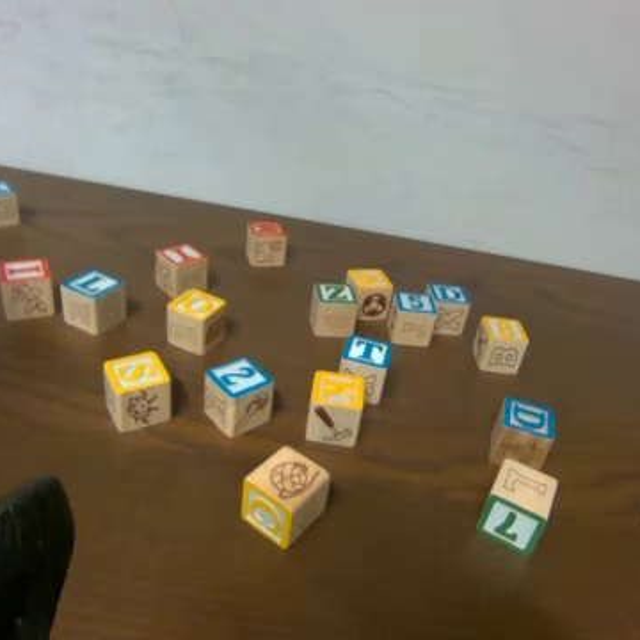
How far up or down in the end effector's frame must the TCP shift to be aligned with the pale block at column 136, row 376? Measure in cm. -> Down: 9.0 centimetres
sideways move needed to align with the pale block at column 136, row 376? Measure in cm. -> Left: 12.4 centimetres
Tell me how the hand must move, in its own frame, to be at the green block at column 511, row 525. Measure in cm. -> Right: 7.7 centimetres, down: 14.7 centimetres, forward: 15.2 centimetres
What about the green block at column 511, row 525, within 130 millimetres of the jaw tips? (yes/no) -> No
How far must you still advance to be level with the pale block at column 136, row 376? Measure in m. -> 0.203 metres
